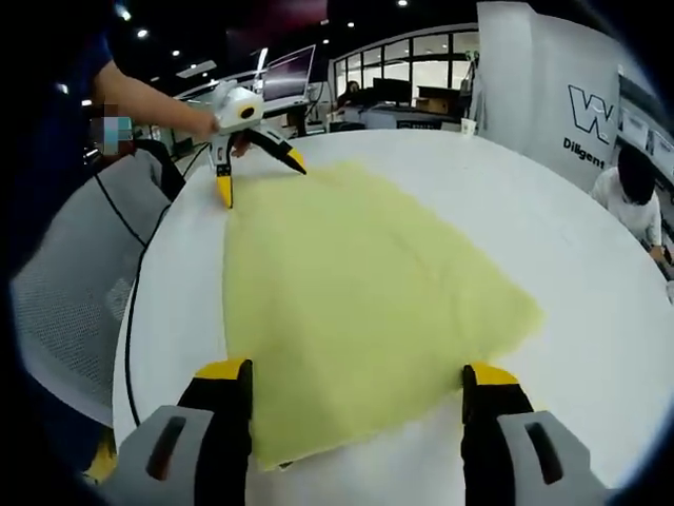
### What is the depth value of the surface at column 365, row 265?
Depth: 6.8 inches.

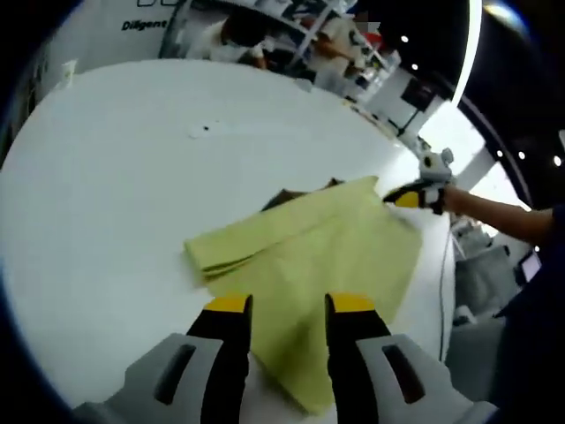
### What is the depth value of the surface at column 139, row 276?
Depth: 5.0 inches.

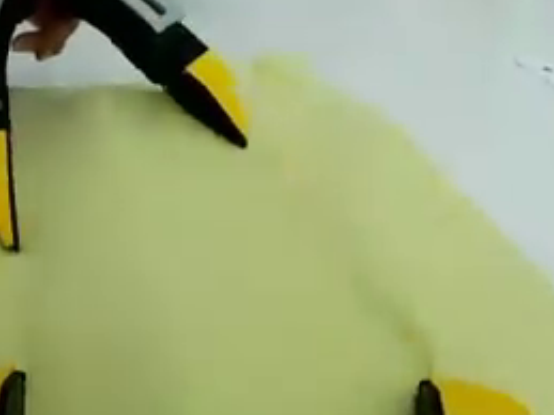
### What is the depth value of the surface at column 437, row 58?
Depth: 13.4 inches.

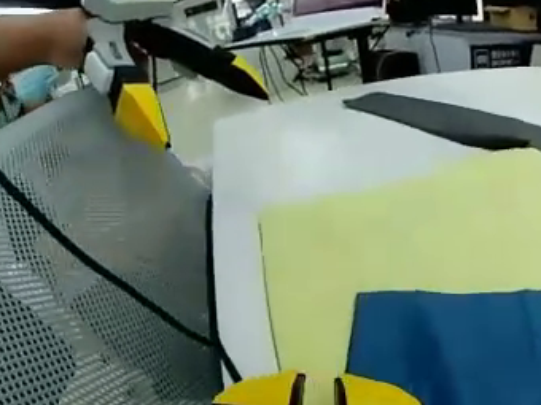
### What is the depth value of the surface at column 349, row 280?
Depth: 7.6 inches.

